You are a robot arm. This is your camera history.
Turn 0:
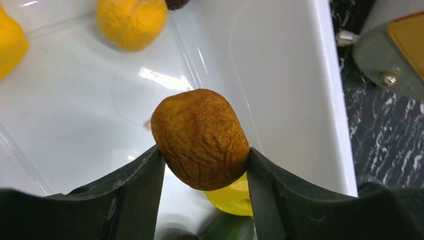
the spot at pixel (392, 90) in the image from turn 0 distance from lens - 14.6 inches.
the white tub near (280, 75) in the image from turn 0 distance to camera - 7.5 inches.
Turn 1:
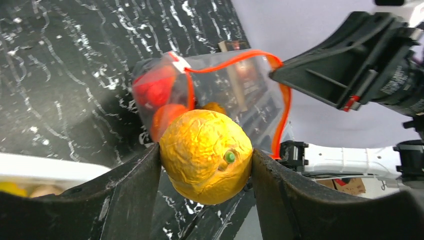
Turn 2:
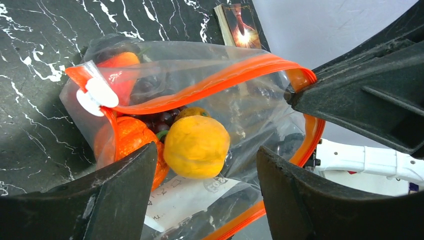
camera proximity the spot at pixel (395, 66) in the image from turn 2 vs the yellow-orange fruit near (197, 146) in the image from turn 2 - The spot at pixel (395, 66) in the image from turn 2.
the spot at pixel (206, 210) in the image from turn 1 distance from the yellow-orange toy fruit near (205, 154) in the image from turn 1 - 16.2 inches.
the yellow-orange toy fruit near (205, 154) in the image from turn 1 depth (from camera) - 4.6 inches.
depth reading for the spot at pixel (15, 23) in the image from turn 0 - 6.4 inches.
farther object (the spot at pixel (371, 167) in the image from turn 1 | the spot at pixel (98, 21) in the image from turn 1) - The spot at pixel (371, 167) in the image from turn 1.
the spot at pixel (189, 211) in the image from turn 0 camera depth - 11.5 inches.
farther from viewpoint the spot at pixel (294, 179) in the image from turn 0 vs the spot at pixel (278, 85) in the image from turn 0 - The spot at pixel (278, 85) in the image from turn 0.
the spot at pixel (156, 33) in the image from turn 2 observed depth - 14.5 inches.
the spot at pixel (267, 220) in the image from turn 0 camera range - 3.5 inches.
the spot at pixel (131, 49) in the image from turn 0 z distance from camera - 8.3 inches.
